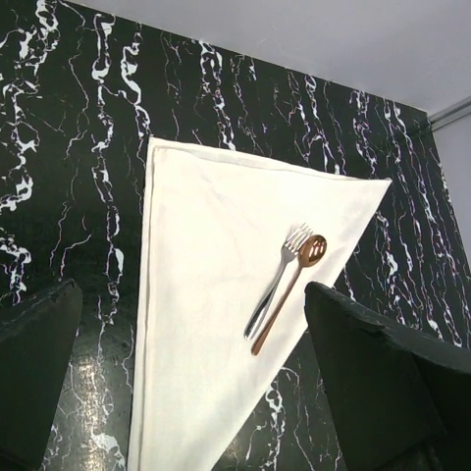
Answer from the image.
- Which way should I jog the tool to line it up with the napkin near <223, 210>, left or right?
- right
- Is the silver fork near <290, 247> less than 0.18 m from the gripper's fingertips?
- no
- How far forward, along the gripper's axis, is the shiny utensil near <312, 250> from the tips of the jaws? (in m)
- 0.271 m
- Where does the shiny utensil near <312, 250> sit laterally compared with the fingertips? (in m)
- right 0.166 m
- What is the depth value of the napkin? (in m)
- 0.520 m
